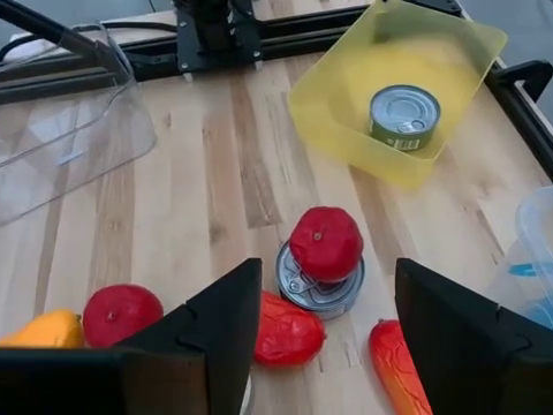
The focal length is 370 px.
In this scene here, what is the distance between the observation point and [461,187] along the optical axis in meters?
0.432

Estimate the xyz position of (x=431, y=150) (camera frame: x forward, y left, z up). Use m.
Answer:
(0.460, -0.194, 0.071)

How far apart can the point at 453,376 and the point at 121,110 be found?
452 millimetres

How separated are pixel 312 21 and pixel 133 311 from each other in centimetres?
50.8

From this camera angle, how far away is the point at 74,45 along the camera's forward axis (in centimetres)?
52.7

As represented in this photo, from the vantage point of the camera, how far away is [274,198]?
446 mm

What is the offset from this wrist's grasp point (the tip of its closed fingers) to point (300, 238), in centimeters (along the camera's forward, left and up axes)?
(21.8, -0.5, -0.7)

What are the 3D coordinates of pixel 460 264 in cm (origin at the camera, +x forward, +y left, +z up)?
(38.2, -19.3, -6.0)

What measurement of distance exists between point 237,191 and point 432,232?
22.9 cm

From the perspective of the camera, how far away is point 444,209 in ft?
1.374

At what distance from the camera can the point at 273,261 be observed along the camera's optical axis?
0.404m

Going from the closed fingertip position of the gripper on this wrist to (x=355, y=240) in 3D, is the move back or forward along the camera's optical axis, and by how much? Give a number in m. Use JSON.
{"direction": "forward", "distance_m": 0.209}

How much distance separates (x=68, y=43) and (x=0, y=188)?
0.227 meters

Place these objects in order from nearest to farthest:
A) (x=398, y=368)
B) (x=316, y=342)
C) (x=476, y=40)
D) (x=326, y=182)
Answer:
(x=398, y=368) < (x=316, y=342) < (x=326, y=182) < (x=476, y=40)

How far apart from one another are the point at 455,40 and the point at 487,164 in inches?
7.96

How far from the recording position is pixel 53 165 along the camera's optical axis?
0.445 metres

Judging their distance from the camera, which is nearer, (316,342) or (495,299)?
(316,342)

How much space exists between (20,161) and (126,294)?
0.670ft

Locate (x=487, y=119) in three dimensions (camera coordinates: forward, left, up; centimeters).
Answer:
(48.3, -28.1, 11.7)

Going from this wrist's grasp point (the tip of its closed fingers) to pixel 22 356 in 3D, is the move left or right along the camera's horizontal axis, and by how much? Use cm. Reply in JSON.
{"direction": "left", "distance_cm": 4.0}

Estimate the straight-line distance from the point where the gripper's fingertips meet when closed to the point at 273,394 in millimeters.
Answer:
271

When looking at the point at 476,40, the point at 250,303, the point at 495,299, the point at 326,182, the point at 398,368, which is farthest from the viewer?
the point at 476,40

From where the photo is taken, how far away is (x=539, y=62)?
473mm

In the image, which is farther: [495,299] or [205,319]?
[495,299]

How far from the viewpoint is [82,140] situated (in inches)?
17.30

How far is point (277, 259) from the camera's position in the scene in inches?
14.79
